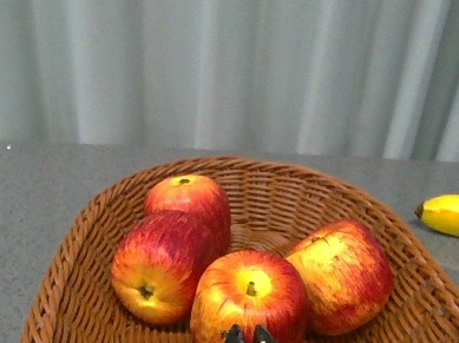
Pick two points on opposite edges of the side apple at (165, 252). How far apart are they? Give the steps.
True span ≈ 7.6 cm
Endpoints: (135, 316), (185, 212)
Span in pixels = √((185 − 135)² + (316 − 212)²) = 115 px
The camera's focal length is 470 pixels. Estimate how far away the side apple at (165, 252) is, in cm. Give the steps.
Distance = focal length × true span ÷ span in pixels = 470 × 7.6 ÷ 115 = 31.1 cm
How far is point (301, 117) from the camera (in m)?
0.639
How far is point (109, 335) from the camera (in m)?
0.296
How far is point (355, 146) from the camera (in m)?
0.660
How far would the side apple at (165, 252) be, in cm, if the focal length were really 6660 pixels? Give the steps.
Distance = focal length × true span ÷ span in pixels = 6660 × 7.6 ÷ 115 = 440.1 cm
